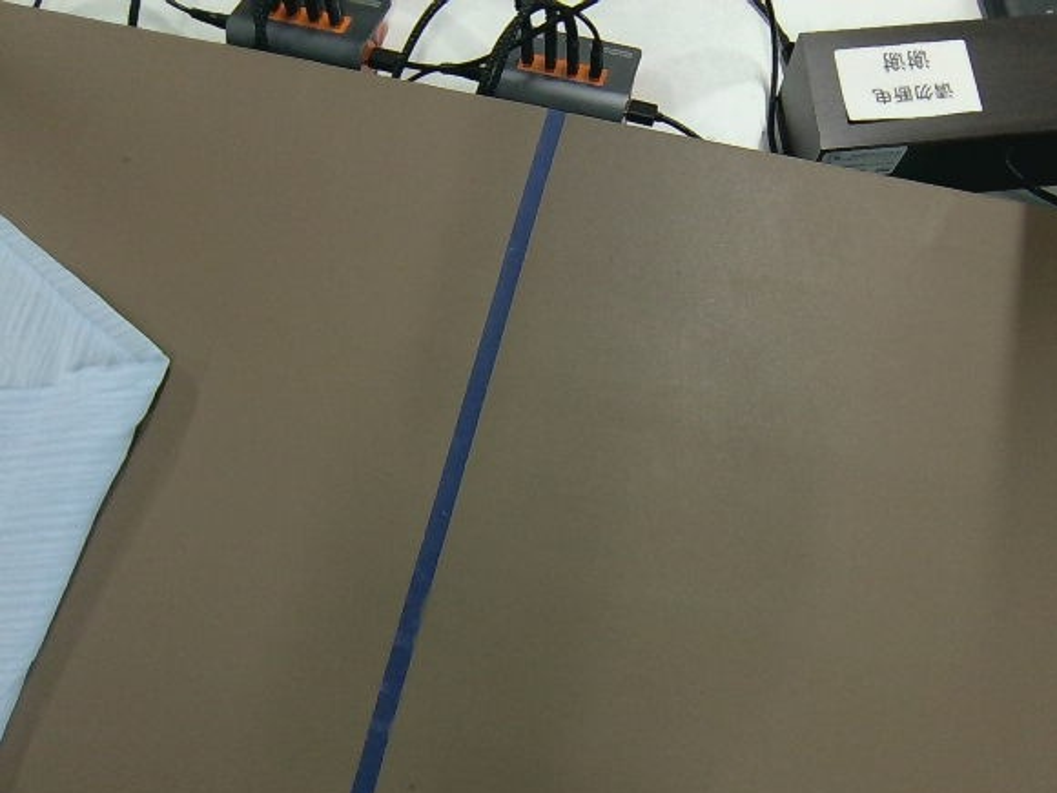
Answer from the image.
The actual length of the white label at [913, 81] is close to 8 centimetres.
